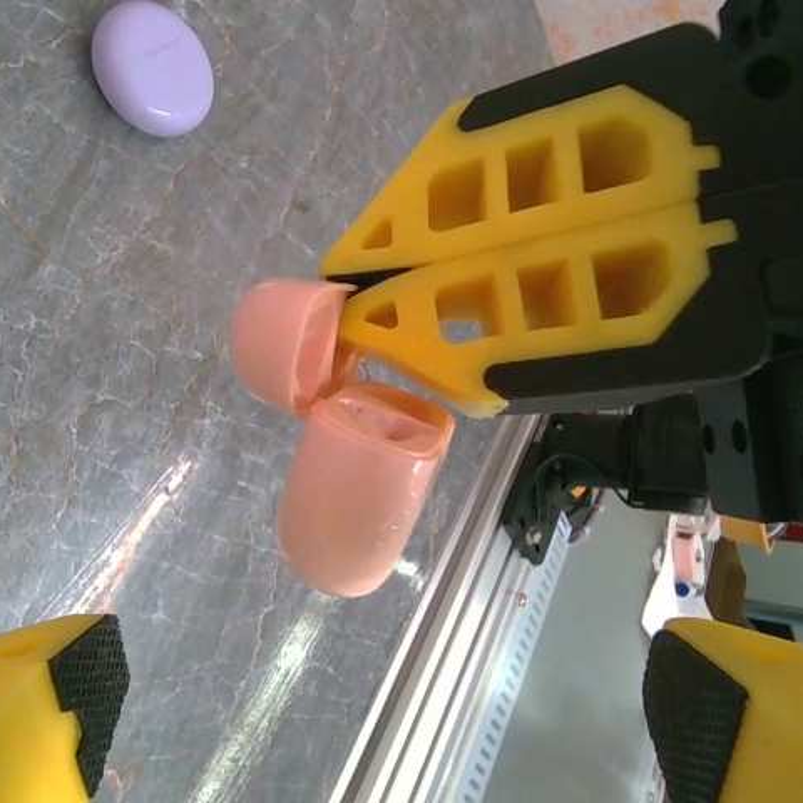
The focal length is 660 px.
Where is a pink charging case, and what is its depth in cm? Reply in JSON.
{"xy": [375, 442], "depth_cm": 9.0}
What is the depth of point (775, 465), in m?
0.12
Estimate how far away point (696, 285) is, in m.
0.09
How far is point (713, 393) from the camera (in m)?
0.14
